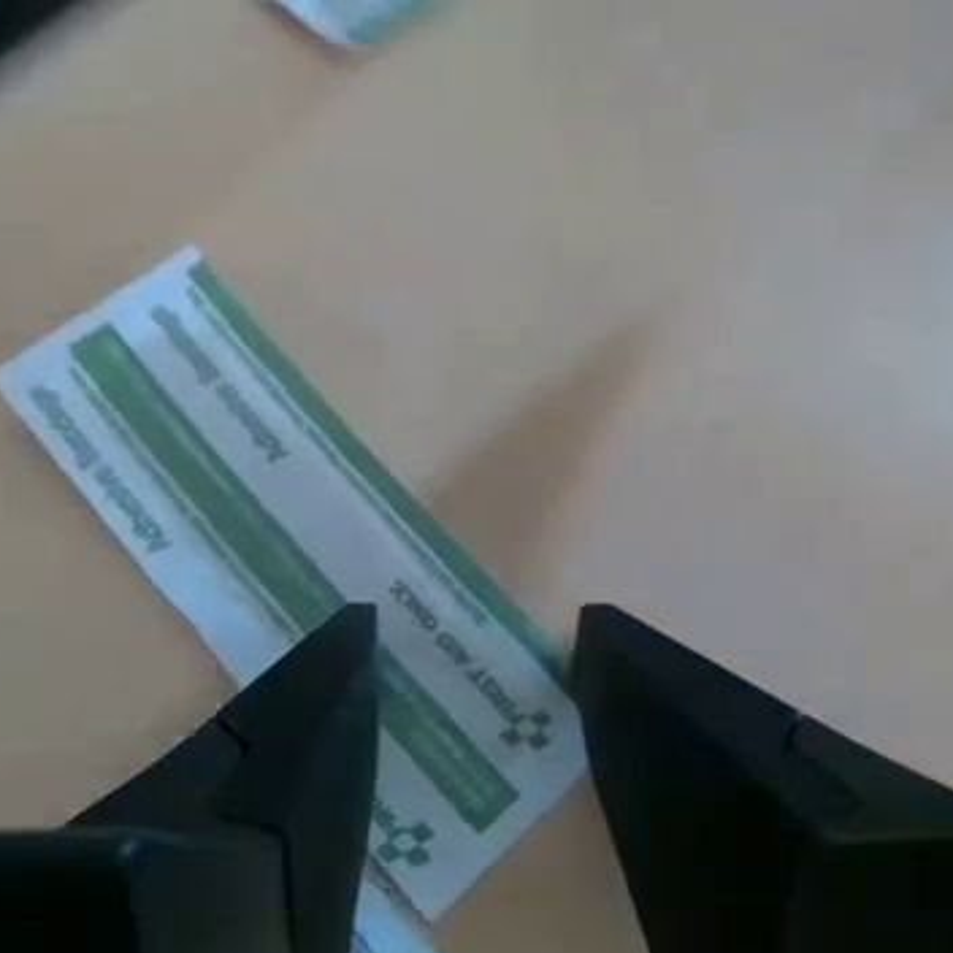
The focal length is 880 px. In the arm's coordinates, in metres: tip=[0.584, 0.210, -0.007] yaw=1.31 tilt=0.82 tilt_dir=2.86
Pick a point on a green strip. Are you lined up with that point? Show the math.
Green strip: at (288, 553)
Where the gripper would land, going straight down: (492, 634)
Error right in the picture ≈ -0.024 m
Error up in the picture ≈ 0.006 m
Picture right, in the arm's axes = (cos(yaw), sin(yaw)) = (cos(1.31), sin(1.31)) = (0.258, 0.966)
Picture up, in the arm's axes = (-sin(yaw), cos(yaw)) = (-0.966, 0.258)
Move = error right · picture right + error up · picture up = -0.024 · (0.258, 0.966) + 0.006 · (-0.966, 0.258) = (-0.012, -0.022) m
New position = tip + move = (0.584, 0.210) + (-0.012, -0.022) = (0.572, 0.188) m
Distance to move = √((-0.012)² + (-0.022)²) = 0.025 m
Lined up (within 0.02 m)? 0.025 ≥ 0.02, so no
